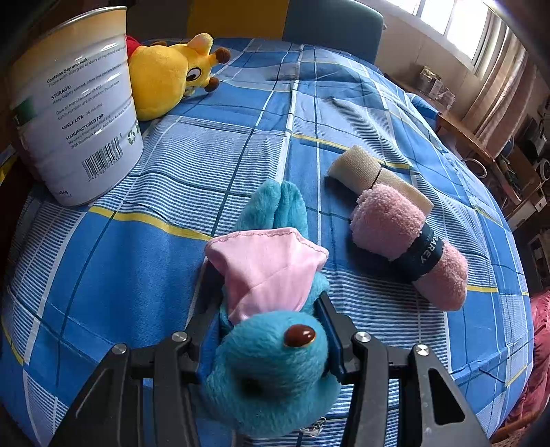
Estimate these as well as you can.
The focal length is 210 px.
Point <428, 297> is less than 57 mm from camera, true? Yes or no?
No.
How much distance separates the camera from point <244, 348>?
70 mm.
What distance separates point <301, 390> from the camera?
65 mm.
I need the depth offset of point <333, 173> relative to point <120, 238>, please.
61 mm.
